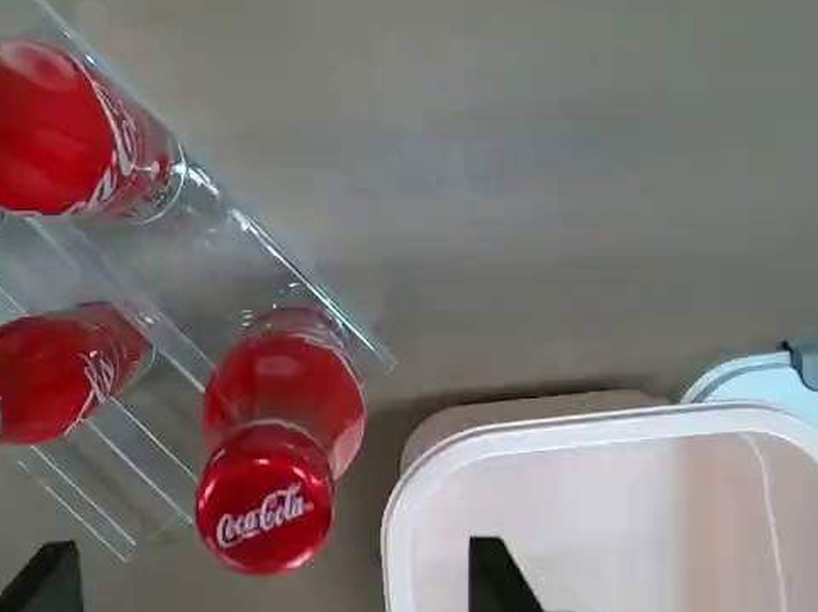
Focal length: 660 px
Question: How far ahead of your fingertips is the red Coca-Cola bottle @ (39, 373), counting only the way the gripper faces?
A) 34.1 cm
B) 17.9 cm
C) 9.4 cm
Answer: C

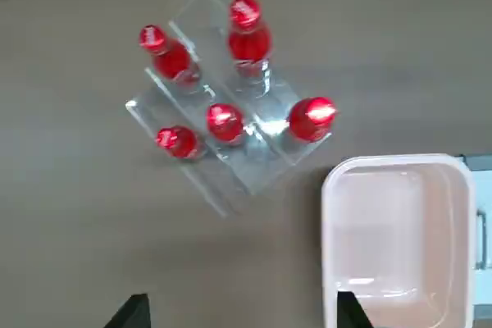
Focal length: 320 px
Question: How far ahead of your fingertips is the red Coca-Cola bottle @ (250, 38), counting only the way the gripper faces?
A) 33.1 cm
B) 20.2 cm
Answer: B

